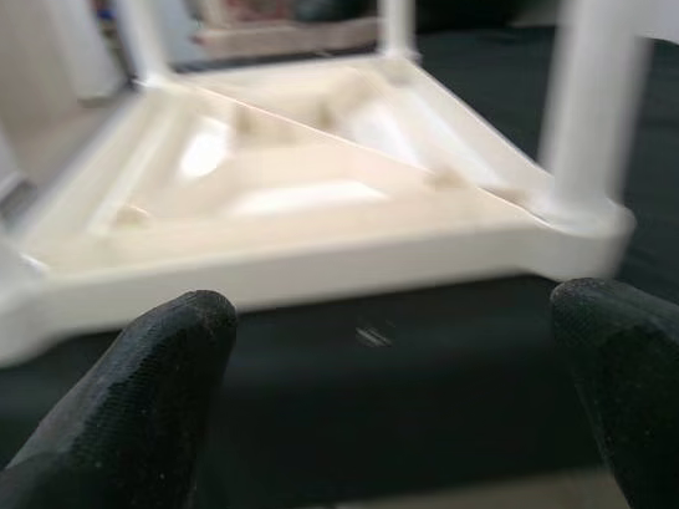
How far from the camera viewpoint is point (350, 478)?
0.903 ft

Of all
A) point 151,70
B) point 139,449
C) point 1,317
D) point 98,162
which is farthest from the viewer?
point 151,70

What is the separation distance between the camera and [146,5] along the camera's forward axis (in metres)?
0.611

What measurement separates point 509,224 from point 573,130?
0.058 m

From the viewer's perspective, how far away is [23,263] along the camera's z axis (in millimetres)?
253

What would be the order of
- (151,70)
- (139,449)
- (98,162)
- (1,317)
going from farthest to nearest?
(151,70), (98,162), (1,317), (139,449)

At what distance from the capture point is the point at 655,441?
0.070m

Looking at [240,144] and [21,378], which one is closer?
[21,378]

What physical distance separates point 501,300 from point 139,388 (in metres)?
0.232

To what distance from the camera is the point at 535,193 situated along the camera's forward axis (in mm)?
318

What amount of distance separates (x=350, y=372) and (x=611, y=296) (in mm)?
177

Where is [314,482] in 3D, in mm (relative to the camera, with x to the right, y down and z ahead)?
(-13, 121, 274)

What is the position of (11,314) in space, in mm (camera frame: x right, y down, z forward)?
(-154, 28, 248)

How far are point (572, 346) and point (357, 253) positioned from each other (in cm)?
18.3

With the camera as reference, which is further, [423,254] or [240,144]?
[240,144]

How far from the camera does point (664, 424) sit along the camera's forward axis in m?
0.068

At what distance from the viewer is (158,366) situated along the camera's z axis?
0.240ft

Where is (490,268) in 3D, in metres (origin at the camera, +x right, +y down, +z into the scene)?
(0.085, 0.008, 0.281)

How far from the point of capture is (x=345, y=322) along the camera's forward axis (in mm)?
267

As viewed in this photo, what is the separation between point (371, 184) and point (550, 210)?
154 millimetres

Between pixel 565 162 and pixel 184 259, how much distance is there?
20.3 cm

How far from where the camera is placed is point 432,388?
256 mm

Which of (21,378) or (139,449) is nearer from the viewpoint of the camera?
(139,449)
